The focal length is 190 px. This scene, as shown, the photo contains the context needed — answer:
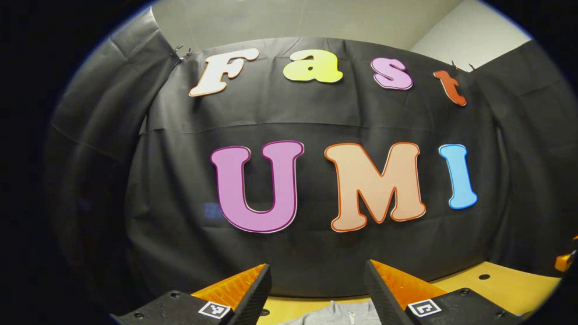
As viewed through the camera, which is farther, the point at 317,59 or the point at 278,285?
the point at 317,59

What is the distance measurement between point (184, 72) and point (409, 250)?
1293 millimetres

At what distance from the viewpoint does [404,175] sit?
530 mm

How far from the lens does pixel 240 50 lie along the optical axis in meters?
0.75

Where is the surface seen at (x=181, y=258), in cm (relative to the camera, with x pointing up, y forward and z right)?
(-36.6, 50.5, -40.6)

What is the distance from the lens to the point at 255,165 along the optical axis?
1.914ft

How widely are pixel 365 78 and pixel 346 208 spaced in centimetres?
58.8

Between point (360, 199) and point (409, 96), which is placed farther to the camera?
point (409, 96)

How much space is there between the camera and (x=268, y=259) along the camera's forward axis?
0.51 meters

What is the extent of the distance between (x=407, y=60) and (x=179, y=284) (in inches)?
59.33

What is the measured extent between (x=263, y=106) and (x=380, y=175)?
47.9 centimetres

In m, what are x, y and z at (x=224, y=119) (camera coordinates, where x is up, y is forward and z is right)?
(0.178, 0.633, -0.235)

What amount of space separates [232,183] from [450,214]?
0.77m

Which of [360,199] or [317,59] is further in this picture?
[317,59]

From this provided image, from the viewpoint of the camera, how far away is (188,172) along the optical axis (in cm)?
59.0

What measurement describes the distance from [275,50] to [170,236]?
969 mm

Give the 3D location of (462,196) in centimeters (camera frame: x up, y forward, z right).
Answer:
(-12.6, 45.9, 64.4)

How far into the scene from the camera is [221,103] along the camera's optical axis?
0.65 meters

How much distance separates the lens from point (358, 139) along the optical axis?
0.59 m

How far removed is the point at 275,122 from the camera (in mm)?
615

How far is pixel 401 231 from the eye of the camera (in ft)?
1.61
